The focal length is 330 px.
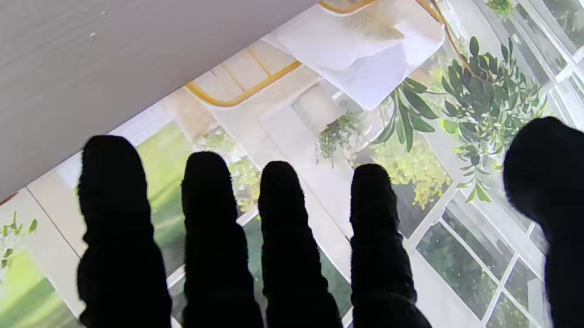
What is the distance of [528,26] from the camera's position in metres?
0.868

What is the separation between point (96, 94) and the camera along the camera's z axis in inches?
12.96

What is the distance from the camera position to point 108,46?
0.903 ft

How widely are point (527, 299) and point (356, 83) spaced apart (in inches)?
20.37

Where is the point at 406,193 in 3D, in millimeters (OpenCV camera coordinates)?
(205, 54, 603)

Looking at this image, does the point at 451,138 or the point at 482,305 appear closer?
the point at 482,305

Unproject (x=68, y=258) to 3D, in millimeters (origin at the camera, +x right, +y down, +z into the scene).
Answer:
(-278, 119, 405)

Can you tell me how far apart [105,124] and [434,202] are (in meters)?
0.553

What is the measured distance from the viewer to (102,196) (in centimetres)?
9.0

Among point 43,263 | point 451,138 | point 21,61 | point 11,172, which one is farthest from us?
point 451,138

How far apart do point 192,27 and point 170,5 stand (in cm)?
6.1

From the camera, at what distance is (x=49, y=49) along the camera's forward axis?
0.228 metres

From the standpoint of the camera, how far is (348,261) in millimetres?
526

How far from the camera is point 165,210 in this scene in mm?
449

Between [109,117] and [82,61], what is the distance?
14.6 centimetres

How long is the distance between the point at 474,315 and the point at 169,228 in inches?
21.01

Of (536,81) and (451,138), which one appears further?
(536,81)

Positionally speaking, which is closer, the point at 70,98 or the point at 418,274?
the point at 70,98

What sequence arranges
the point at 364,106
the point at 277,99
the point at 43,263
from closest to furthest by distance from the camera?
1. the point at 43,263
2. the point at 277,99
3. the point at 364,106

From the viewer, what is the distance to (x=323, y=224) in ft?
1.726

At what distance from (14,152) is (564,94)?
111.0 cm

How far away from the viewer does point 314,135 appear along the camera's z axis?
55.8 cm

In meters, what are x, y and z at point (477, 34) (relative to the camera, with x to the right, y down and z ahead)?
(0.427, -0.299, 0.783)
